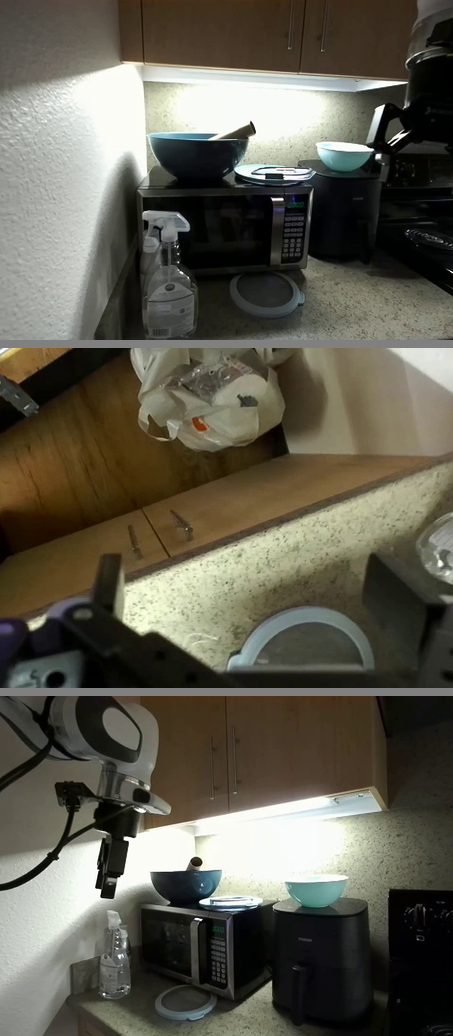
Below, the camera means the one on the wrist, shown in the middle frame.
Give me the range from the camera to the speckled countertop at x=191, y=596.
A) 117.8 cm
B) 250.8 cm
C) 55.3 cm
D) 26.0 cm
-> C) 55.3 cm
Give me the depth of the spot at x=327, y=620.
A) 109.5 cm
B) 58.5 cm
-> B) 58.5 cm
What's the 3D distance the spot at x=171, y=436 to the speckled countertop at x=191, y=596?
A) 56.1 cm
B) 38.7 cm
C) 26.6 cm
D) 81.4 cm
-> A) 56.1 cm
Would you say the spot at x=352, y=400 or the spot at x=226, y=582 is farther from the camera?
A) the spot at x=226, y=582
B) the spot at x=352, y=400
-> B) the spot at x=352, y=400
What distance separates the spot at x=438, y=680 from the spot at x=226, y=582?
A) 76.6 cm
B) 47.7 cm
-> B) 47.7 cm
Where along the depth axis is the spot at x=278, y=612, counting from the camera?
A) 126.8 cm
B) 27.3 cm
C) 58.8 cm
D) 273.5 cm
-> C) 58.8 cm
